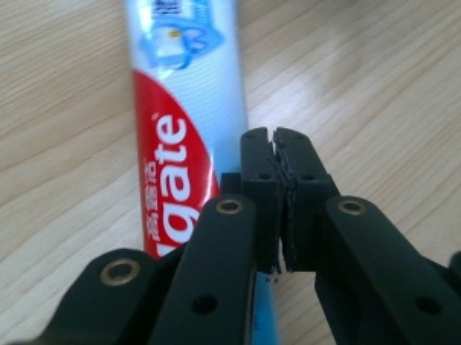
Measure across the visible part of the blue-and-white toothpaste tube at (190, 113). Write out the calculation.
Real size ≈ 4.1 cm
Edge pixels: (136, 118), (244, 110)
Size in the image = √((244 − 136)² + (118 − 110)²) = 108 px
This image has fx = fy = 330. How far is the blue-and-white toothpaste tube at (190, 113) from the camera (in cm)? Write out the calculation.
Depth = focal length × real size / size in the image = 330 × 4.1 / 108 = 12.5 cm
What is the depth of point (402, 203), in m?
0.141
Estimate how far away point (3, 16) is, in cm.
15.1
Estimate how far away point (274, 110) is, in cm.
15.0
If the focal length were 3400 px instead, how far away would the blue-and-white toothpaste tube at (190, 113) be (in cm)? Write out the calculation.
Depth = focal length × real size / size in the image = 3400 × 4.1 / 108 = 129.1 cm
